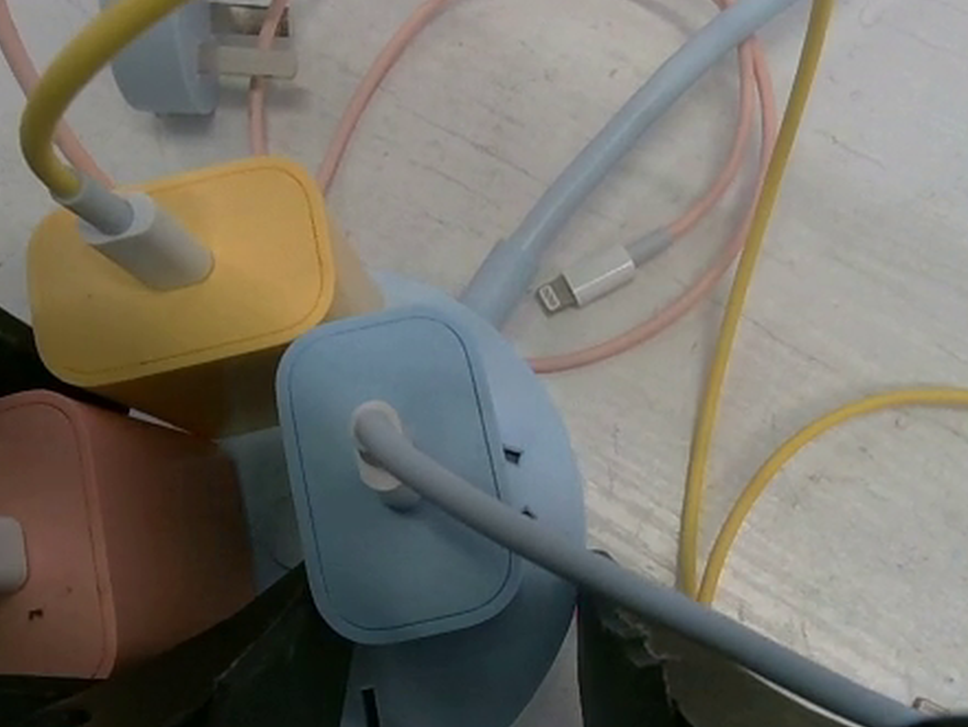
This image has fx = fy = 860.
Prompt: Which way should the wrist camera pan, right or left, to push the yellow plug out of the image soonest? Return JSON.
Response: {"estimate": "right"}

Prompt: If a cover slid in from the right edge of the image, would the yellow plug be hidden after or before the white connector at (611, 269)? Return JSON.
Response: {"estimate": "after"}

